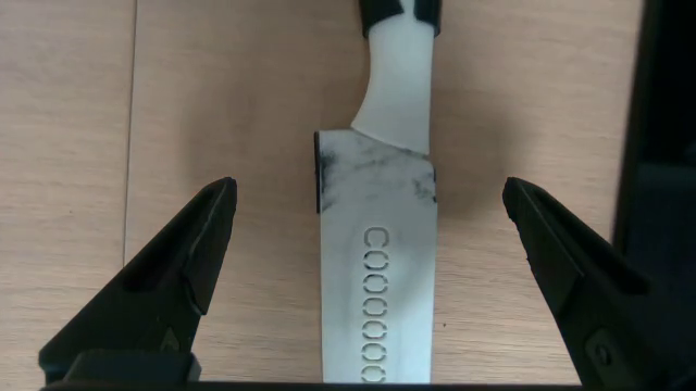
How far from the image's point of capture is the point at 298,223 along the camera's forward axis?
0.528 ft

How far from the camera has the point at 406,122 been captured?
14.5cm

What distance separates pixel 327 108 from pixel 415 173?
0.167ft

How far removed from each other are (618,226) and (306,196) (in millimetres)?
145

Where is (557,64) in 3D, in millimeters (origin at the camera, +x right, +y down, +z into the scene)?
(97, -60, 162)

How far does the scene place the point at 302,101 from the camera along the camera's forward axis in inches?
6.29

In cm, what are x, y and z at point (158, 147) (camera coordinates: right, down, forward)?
(-8.4, -2.1, 15.8)

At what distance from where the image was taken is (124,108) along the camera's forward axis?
0.157 metres

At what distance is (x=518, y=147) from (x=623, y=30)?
0.068m

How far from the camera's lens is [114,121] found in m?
0.157

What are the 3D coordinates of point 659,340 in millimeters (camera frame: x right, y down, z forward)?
(57, 27, 64)

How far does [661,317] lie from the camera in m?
0.069

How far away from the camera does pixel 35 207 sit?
15.6cm

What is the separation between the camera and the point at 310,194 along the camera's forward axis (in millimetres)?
160

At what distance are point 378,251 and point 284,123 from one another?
71mm

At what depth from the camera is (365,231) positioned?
140mm

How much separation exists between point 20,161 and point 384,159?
0.158m
